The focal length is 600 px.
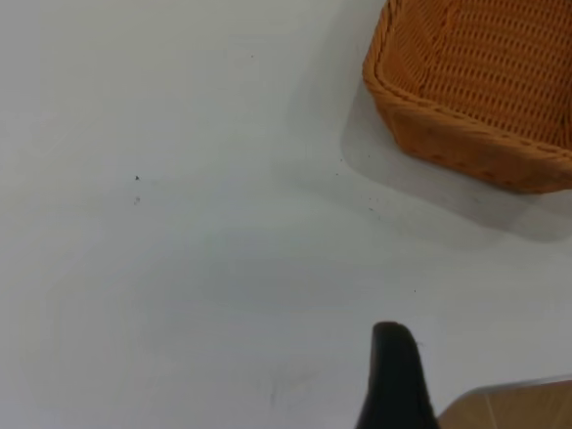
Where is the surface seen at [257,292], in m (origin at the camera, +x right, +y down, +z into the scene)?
(-0.021, 0.059, 0.450)

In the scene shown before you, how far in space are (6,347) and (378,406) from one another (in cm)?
40.7

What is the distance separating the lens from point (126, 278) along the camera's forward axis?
45.7 centimetres

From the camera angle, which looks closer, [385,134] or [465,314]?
[465,314]

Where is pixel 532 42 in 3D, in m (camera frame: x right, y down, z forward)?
(0.219, -0.153, 0.537)

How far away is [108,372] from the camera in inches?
16.71

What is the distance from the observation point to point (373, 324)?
0.435m

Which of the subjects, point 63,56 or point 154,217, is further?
point 63,56

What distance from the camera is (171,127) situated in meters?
0.519

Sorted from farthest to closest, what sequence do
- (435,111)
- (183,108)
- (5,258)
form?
(183,108) > (5,258) > (435,111)

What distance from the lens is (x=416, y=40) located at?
1.643 feet

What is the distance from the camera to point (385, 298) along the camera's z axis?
1.464 feet

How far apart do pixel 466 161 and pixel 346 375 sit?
387 millimetres

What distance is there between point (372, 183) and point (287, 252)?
0.305 ft

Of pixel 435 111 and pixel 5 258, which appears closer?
pixel 435 111

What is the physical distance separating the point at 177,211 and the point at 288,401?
0.569 ft

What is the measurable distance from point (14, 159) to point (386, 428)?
0.487 m

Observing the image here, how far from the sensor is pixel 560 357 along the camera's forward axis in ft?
1.395

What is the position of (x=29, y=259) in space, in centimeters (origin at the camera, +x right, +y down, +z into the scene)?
(-19.5, 3.5, 46.4)

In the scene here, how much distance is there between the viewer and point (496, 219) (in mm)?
476

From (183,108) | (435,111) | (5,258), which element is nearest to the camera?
(435,111)

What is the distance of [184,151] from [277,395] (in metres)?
0.217

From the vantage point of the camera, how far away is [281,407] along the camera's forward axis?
16.19 inches
